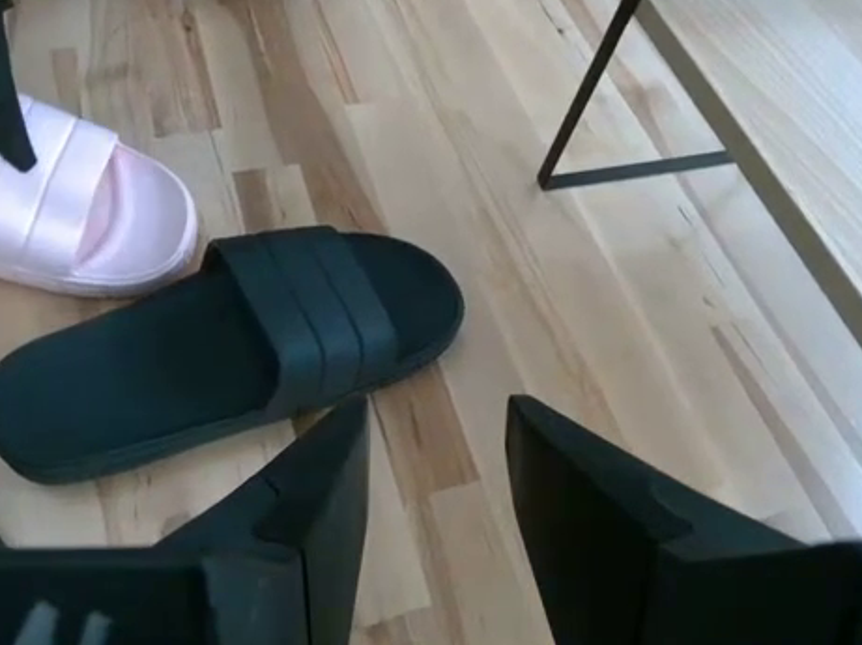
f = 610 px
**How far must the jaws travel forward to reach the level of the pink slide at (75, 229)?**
Roughly 208 mm

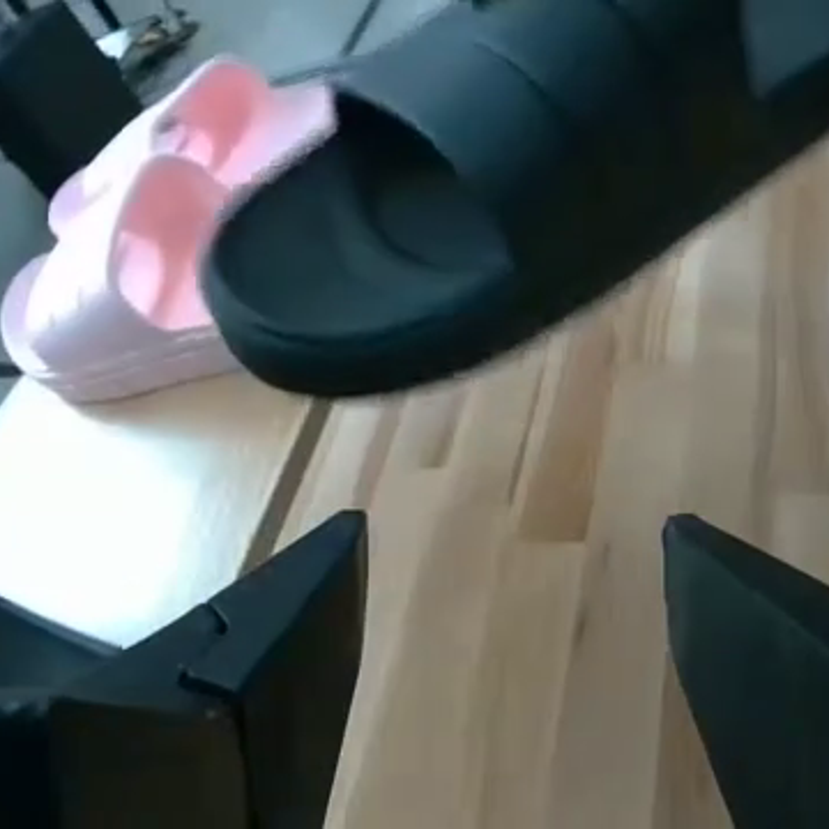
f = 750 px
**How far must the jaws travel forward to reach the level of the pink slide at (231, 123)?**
Roughly 310 mm

